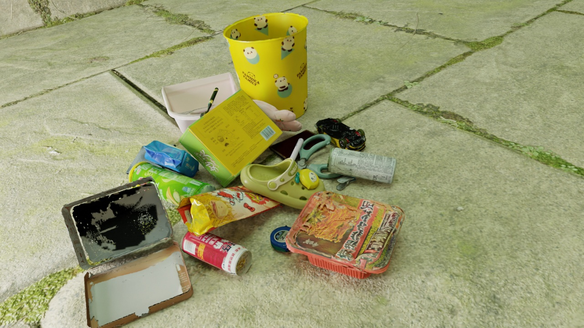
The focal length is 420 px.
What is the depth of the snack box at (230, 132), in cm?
101.6
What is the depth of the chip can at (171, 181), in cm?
94.3
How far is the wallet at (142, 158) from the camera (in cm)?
110.1
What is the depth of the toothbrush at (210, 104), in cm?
110.9
